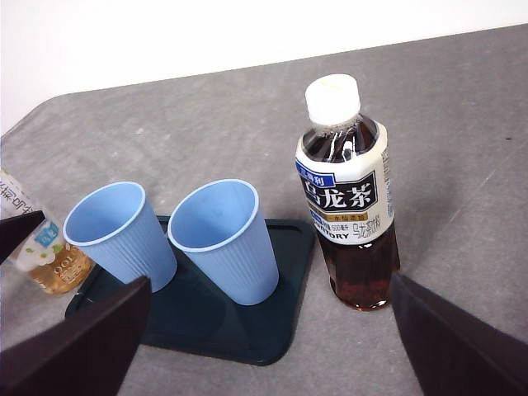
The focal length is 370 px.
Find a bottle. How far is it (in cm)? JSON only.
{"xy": [341, 156], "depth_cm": 22.2}
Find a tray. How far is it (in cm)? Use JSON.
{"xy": [193, 318], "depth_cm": 37.4}
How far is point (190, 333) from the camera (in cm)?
36.1
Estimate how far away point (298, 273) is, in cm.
37.3
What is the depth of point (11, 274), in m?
0.51
